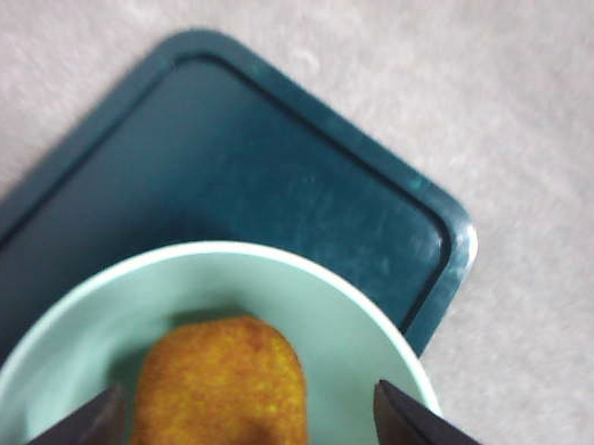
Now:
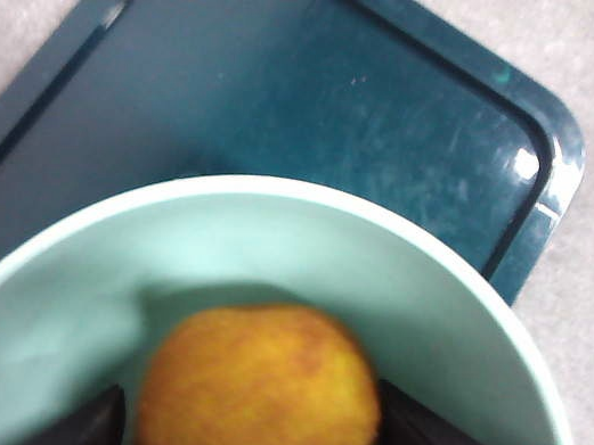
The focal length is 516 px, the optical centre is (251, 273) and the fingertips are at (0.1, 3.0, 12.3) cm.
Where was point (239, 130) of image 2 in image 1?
[218, 209]
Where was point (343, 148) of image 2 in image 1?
[297, 228]
